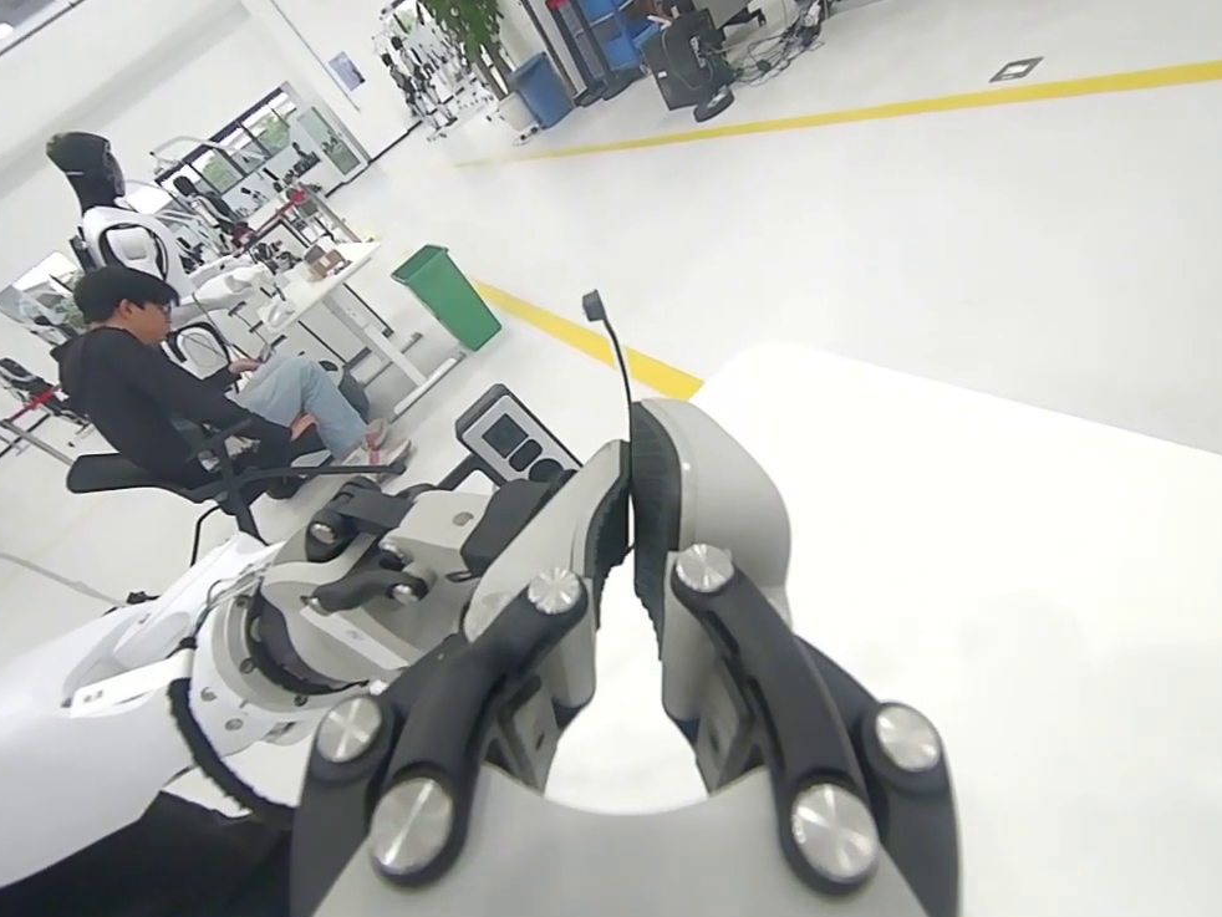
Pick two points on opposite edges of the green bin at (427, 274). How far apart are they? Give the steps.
Real size ≈ 49.9 cm
Edges: (412, 256), (492, 336)
Size in pixels = √((492 − 412)² + (336 − 256)²) = 113 px
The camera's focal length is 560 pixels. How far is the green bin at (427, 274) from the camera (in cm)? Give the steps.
Distance from the camera = focal length × real size / size in pixels = 560 × 49.9 / 113 = 247.3 cm
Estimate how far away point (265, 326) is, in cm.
244.5
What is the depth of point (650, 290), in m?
2.262
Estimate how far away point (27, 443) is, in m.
4.443
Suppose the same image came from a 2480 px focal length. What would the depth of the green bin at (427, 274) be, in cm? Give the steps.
Distance from the camera = focal length × real size / size in pixels = 2480 × 49.9 / 113 = 1095.2 cm
